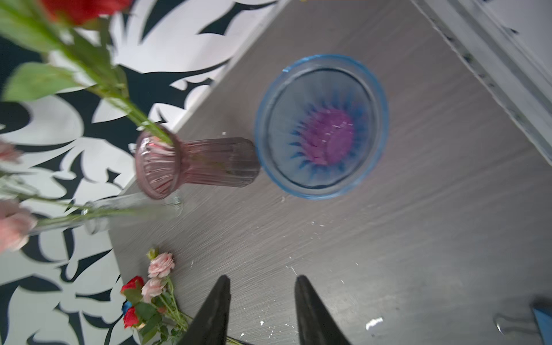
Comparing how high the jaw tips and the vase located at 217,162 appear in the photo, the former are lower.
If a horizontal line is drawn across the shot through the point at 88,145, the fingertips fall below it.
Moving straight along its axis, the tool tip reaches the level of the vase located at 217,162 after 10 inches.
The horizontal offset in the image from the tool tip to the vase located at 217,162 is 3 inches left.
